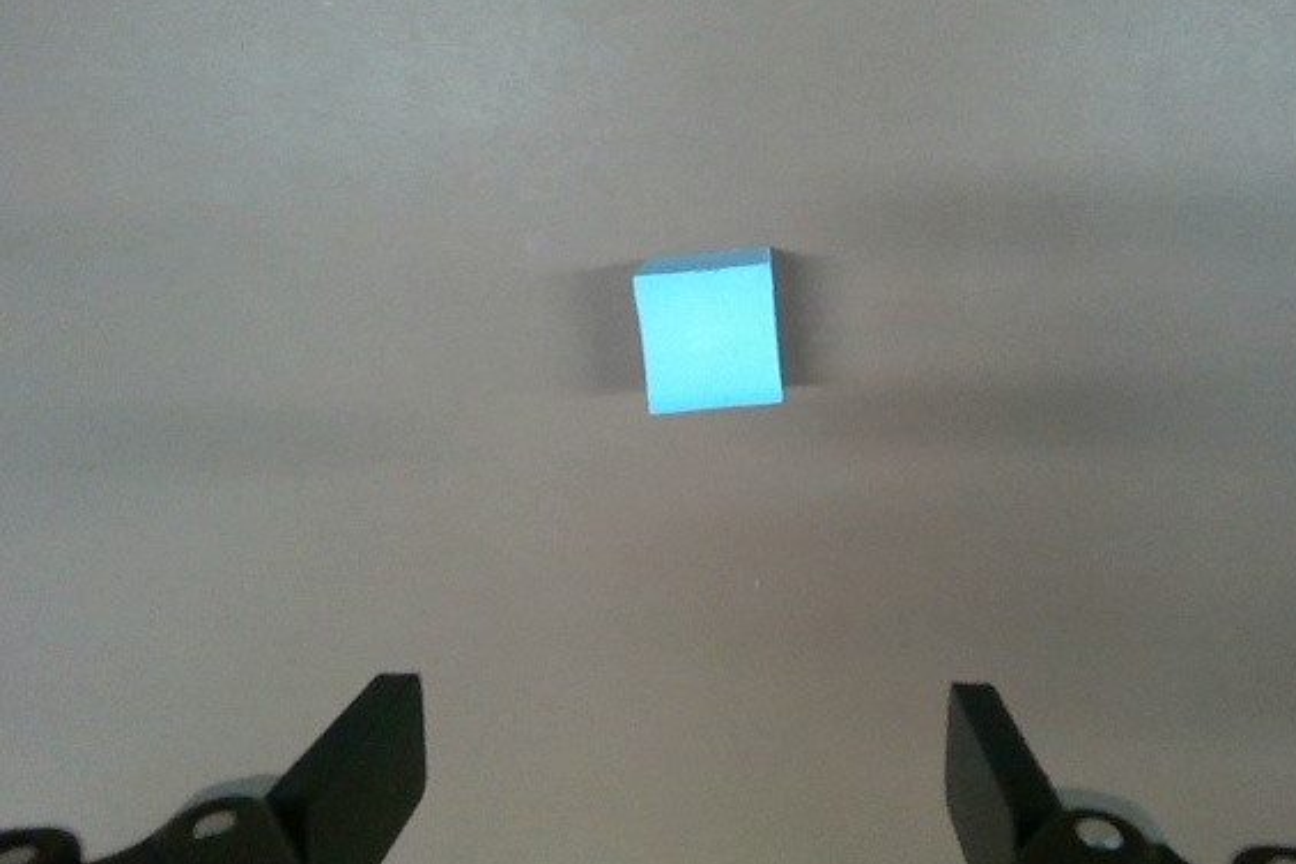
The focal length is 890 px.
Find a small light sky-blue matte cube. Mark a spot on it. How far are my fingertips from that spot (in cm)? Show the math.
Where the fingertips would meet: at (686, 732), depth ≈ 16.4 cm
Small light sky-blue matte cube: at (706, 306), depth ≈ 37.1 cm
Forward = object depth - fingertip depth = 37.1 - 16.4 = 20.7 cm
Right of the fingertips ≈ -0.5 cm
Down from the fingertips ≈ -9.9 cm
Straight-line distance = √(forward² + right² + down²) = √(20.7² + (-0.5)² + (-9.9)²) = 23.0 cm
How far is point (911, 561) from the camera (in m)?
0.470
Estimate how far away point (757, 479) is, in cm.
45.9
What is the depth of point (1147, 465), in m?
0.455
